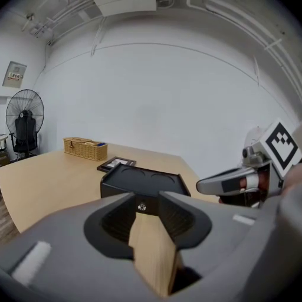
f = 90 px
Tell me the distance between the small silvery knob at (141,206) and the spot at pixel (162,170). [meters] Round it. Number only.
0.33

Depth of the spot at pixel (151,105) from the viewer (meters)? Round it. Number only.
0.89

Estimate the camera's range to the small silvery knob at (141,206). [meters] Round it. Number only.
0.21

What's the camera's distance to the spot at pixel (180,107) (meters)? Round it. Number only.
0.87

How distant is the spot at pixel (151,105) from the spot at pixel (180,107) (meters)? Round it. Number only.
0.31

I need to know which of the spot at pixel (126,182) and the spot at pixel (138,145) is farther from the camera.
spot at pixel (138,145)

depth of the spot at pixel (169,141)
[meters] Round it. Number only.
0.96

